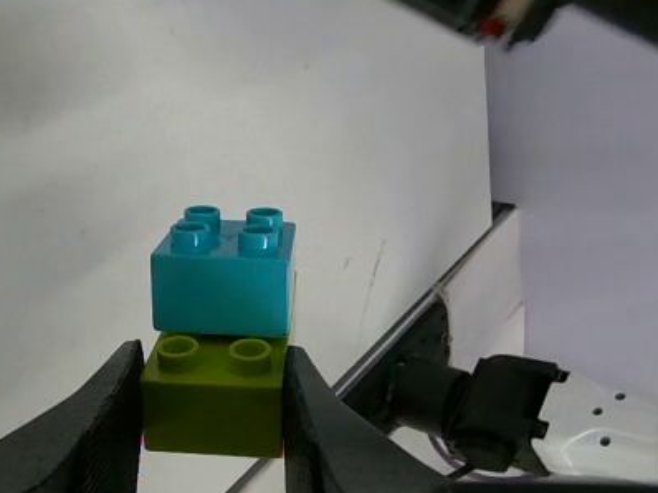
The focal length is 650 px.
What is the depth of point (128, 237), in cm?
34.9
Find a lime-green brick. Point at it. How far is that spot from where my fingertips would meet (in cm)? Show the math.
Where the fingertips would meet: pixel (214, 354), depth ≈ 14.9 cm
Lime-green brick: pixel (212, 387), depth ≈ 13.3 cm
Forward = object depth - fingertip depth = 13.3 - 14.9 = -1.6 cm
Right of the fingertips ≈ 0.0 cm
Down from the fingertips ≈ 0.5 cm
Straight-line distance = sqrt(forward^2 + right^2 + down^2) = sqrt((-1.6)^2 + 0.0^2 + 0.5^2) = 1.7 cm
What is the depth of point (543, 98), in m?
0.653
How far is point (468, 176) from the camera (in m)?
0.648
